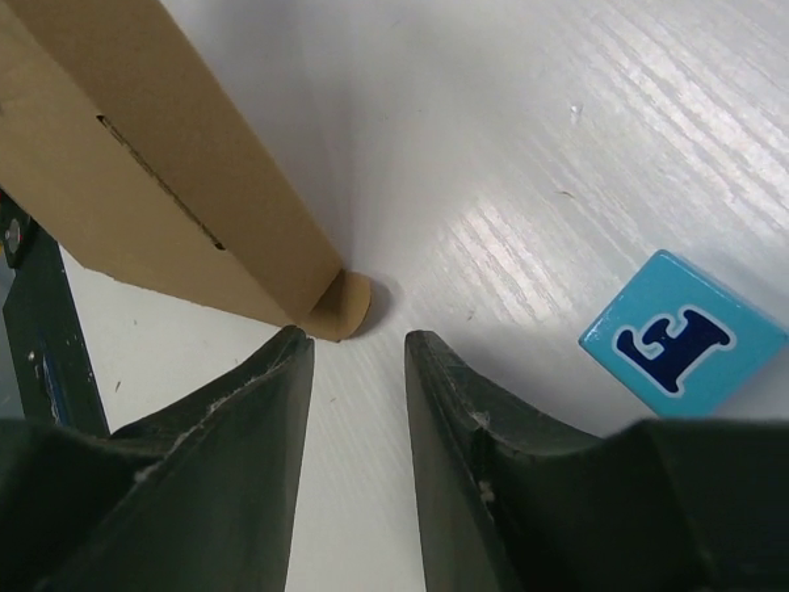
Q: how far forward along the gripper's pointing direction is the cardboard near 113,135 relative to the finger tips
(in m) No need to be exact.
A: 0.03 m
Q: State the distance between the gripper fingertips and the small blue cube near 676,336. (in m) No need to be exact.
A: 0.08 m
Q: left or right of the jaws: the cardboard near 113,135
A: Left
